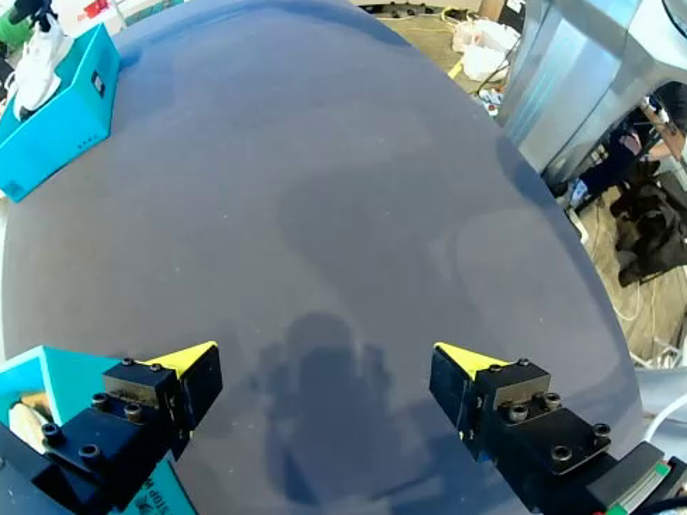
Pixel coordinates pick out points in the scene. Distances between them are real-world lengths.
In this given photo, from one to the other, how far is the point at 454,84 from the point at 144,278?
1.962 ft

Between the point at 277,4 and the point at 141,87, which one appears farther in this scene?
the point at 277,4

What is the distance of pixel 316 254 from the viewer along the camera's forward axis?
13.15 inches

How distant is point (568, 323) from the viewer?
1.044 feet

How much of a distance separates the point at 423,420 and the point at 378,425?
0.05 m

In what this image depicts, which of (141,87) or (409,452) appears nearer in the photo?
(409,452)

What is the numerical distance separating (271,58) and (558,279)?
0.62 metres

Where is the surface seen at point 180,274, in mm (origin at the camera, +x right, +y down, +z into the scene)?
(-193, 23, 315)

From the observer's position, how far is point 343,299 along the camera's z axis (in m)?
0.32

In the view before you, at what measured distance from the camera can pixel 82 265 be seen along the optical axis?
30.5 cm

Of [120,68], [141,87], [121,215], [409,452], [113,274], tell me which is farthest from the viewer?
[120,68]

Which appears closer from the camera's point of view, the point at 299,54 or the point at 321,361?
the point at 321,361

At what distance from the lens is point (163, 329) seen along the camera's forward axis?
0.29 metres

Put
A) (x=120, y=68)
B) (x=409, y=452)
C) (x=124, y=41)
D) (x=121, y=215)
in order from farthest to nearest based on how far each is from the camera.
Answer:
1. (x=124, y=41)
2. (x=120, y=68)
3. (x=121, y=215)
4. (x=409, y=452)

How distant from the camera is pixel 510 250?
0.35 metres

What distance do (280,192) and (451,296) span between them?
242 mm

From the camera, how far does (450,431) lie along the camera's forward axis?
10.68 inches

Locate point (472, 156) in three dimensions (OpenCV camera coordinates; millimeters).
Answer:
(197, -149, 400)

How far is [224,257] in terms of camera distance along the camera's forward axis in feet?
1.07

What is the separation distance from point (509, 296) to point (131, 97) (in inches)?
29.45

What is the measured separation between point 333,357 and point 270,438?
113 millimetres

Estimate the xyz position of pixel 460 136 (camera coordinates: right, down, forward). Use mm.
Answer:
(185, -185, 413)

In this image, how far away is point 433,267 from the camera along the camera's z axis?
33.6cm
